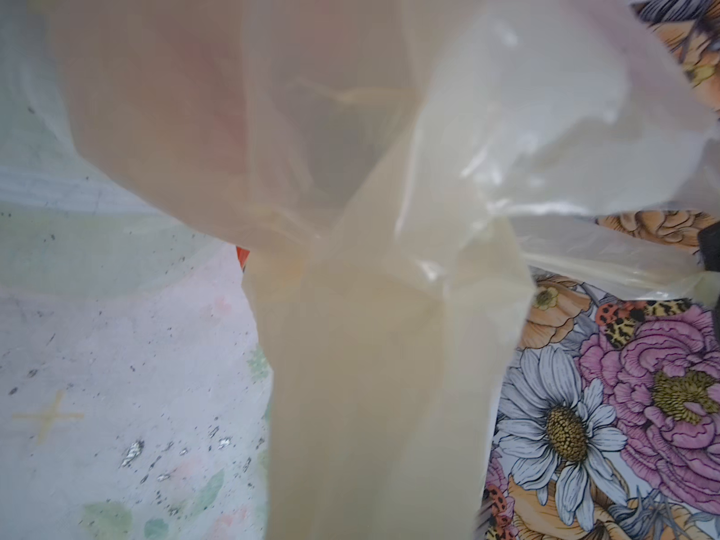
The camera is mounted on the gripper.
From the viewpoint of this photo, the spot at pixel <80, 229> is 20.0 cm away.
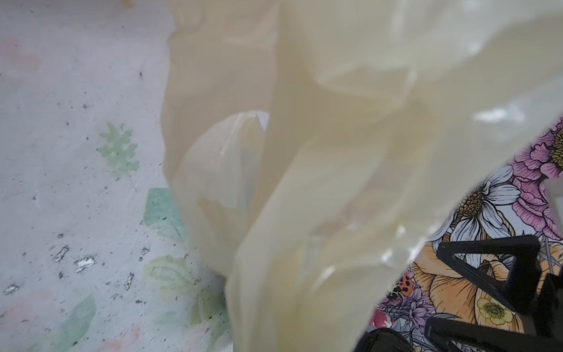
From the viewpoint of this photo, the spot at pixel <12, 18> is 13.1 cm away.
